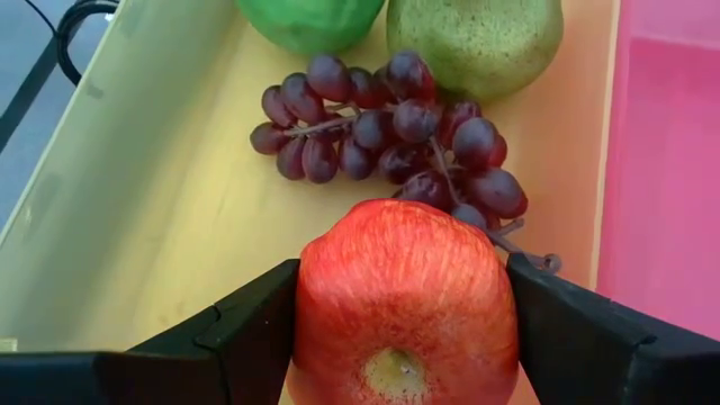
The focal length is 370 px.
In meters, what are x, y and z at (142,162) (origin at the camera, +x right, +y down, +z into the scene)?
(-0.098, -0.020, 0.161)

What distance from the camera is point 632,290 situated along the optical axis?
0.155m

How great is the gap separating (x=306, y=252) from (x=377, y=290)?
2.4 cm

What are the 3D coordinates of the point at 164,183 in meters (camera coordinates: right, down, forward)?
(-0.090, -0.010, 0.164)

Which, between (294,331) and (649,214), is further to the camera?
(649,214)

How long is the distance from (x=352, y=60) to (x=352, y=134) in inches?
1.90

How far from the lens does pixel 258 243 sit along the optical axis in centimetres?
15.9

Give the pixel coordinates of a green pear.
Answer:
(478, 41)

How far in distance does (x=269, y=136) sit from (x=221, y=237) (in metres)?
0.049

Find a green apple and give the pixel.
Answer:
[309,11]

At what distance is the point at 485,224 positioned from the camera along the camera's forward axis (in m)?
0.136

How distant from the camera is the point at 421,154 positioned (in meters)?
0.142

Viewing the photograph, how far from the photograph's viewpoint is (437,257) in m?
0.083

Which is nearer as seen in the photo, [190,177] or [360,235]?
[360,235]

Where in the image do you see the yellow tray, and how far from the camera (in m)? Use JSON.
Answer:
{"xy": [147, 203], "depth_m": 0.162}

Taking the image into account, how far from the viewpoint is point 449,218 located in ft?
0.312

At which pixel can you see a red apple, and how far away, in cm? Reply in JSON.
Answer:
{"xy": [401, 298], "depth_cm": 7.9}

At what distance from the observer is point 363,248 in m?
0.085

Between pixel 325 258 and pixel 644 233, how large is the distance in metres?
0.151

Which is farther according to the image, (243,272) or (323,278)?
(243,272)

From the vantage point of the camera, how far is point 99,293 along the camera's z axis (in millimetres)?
155
